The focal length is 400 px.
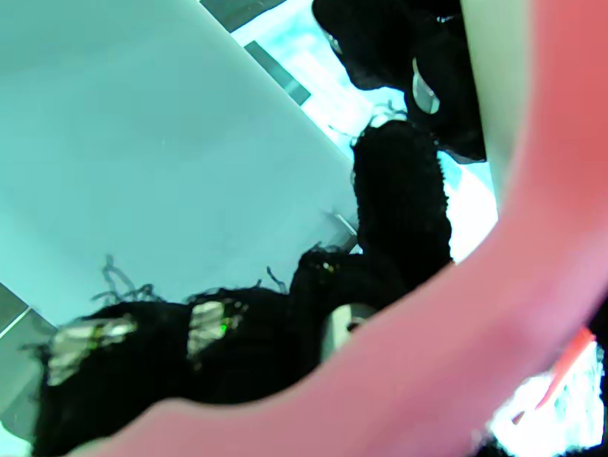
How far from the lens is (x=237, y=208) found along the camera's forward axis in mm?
208

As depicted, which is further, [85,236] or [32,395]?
[32,395]

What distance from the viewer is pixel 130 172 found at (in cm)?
19.3

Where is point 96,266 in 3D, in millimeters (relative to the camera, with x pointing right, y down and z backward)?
(-89, 16, -189)

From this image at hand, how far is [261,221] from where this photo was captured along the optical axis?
211mm

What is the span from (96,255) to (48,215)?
0.025 m

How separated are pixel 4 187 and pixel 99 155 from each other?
0.036 m

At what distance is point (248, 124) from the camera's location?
0.215m

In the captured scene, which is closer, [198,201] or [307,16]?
[198,201]

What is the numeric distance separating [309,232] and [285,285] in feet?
0.102

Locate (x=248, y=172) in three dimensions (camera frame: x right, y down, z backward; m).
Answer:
(-0.027, -0.029, -0.212)

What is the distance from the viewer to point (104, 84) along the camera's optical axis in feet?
0.625

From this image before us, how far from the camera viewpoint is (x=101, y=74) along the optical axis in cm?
19.0

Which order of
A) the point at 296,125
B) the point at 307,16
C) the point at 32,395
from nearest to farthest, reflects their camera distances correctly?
the point at 296,125, the point at 32,395, the point at 307,16

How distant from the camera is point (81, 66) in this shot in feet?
0.614

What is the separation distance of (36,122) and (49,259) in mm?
57

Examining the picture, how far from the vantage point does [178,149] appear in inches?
7.91
